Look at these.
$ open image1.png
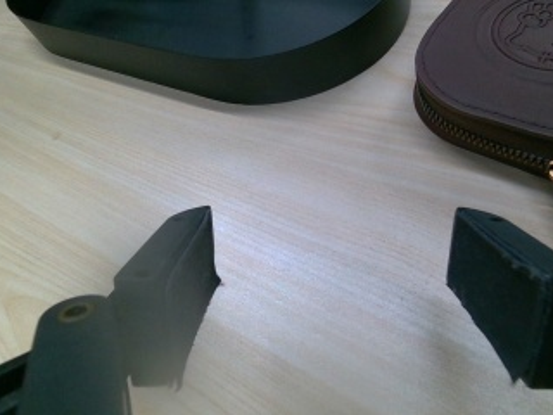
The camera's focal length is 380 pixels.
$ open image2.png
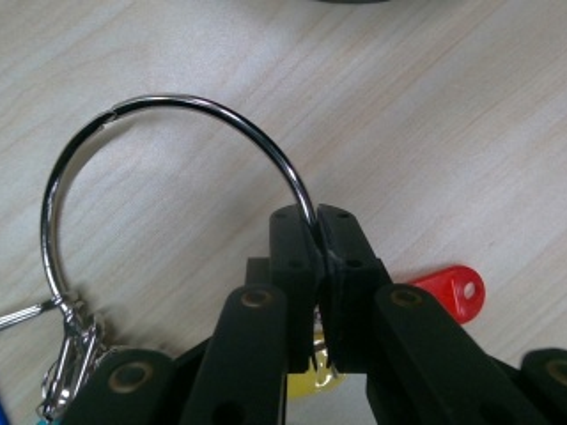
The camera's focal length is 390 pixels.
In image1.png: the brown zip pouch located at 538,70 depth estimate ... 133 mm
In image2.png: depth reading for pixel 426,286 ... 136 mm
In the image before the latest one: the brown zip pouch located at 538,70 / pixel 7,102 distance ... 300 mm
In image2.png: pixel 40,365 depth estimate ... 124 mm
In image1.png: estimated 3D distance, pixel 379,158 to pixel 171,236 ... 107 mm
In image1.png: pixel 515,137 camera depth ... 129 mm
